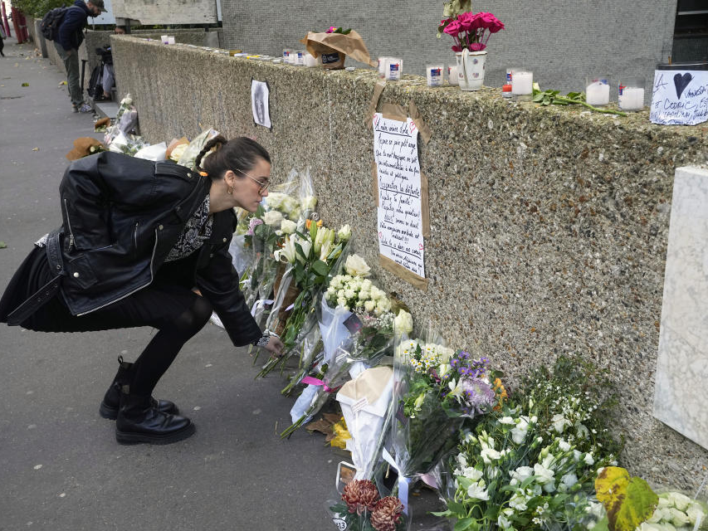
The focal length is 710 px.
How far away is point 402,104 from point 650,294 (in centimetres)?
144

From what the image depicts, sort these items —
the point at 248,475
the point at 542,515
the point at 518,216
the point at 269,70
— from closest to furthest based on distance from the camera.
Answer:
the point at 542,515
the point at 518,216
the point at 248,475
the point at 269,70

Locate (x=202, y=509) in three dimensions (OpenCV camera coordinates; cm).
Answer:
(-59, 95, 274)

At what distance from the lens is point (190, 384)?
3.74 m

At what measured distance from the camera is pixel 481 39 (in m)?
2.90

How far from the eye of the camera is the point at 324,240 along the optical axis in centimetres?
379

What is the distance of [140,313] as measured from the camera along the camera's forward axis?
2969mm

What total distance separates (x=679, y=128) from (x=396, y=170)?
4.89 feet

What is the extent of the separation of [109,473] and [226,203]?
124cm

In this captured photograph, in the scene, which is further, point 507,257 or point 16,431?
point 16,431

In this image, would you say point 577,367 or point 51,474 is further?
point 51,474

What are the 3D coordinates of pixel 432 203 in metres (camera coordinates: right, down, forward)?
(0.33, -0.26, 2.99)

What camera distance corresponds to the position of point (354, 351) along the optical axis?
10.4 feet

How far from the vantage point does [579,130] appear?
2106 mm

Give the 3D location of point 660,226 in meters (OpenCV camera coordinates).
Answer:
(0.83, -0.11, 1.92)

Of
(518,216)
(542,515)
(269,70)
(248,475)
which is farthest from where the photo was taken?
(269,70)

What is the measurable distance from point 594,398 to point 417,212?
119 centimetres

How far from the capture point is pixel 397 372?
8.81ft

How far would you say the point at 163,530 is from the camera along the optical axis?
2.63 m

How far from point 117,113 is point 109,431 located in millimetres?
8308

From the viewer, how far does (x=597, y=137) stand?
2050 mm

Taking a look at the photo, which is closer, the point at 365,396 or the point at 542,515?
the point at 542,515

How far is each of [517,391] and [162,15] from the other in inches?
356
